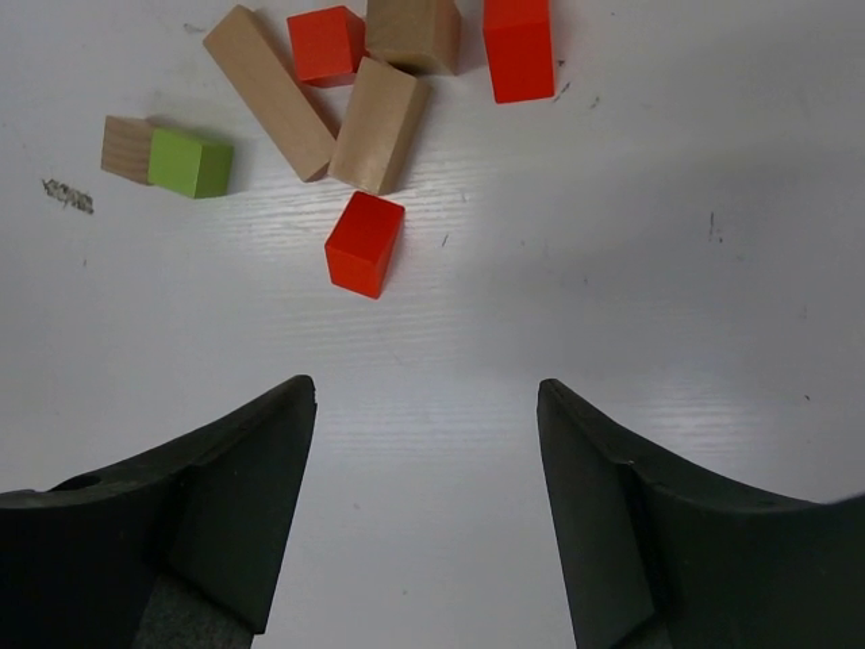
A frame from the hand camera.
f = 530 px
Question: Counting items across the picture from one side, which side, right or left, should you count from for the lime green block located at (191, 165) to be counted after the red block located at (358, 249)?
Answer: right

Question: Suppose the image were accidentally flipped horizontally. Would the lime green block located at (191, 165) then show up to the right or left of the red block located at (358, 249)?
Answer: right

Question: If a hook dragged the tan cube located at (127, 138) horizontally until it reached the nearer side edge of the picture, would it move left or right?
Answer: left

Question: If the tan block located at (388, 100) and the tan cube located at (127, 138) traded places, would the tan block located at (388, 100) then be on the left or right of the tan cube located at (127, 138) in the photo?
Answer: left

